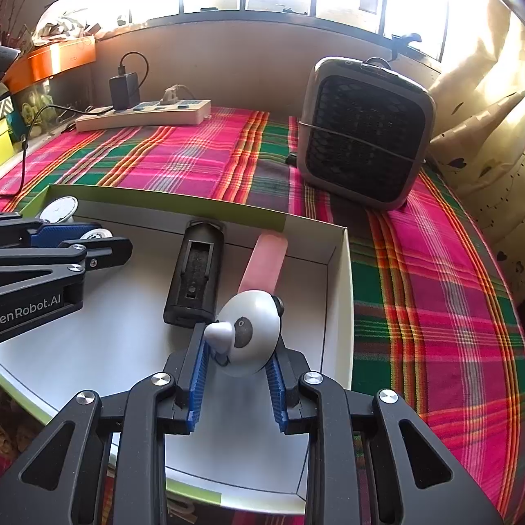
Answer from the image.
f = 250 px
With respect to the white panda-faced round toy, does the power strip appear down or up in the frame?
Answer:
up
quick depth q: does the power strip need to go farther from the cam or closer to the cam to get to the white panda-faced round toy?
Answer:
closer
Is the white panda-faced round toy wider than 80 mm across? Answer yes or no.
Answer:
no
